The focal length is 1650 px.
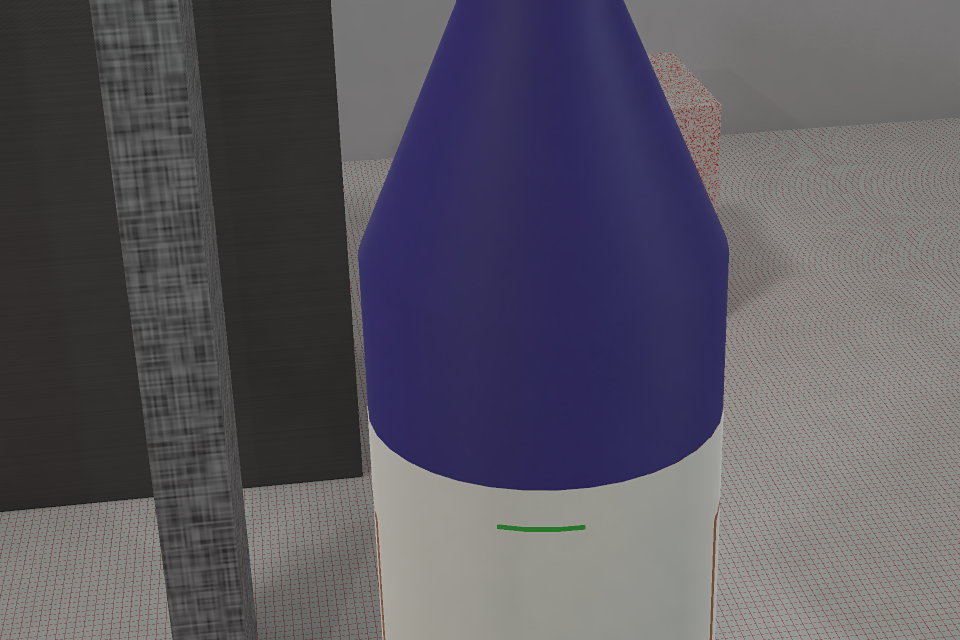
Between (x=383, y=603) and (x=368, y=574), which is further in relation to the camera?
(x=368, y=574)

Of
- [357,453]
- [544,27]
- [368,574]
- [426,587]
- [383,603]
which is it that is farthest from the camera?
[357,453]

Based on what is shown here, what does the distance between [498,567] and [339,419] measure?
1.865 meters

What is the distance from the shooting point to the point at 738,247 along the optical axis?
291.9 centimetres

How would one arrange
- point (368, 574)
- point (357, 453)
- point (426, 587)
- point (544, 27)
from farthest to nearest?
point (357, 453)
point (368, 574)
point (426, 587)
point (544, 27)

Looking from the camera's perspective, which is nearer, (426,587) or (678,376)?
(678,376)

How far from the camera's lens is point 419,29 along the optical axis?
3.299m

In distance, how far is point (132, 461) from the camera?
2165 mm

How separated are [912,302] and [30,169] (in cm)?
143.9

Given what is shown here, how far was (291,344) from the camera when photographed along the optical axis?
2128mm

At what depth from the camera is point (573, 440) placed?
316mm

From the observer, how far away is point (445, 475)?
32.6 cm

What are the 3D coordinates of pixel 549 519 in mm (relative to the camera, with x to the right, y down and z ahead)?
(14, 39, 323)

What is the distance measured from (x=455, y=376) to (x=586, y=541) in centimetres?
4.3

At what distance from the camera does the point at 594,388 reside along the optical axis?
0.312 meters

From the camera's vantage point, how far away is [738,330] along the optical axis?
2.611 m

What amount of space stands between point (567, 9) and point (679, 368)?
72mm

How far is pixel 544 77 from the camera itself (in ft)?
0.995

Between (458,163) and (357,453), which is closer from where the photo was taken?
(458,163)

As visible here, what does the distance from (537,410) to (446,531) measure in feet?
0.118

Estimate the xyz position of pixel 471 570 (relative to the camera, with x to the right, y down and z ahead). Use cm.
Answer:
(-0.2, 5.0, 33.2)

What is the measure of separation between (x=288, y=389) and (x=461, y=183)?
1866mm

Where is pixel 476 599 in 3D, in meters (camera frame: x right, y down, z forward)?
(-0.001, 0.057, 0.334)
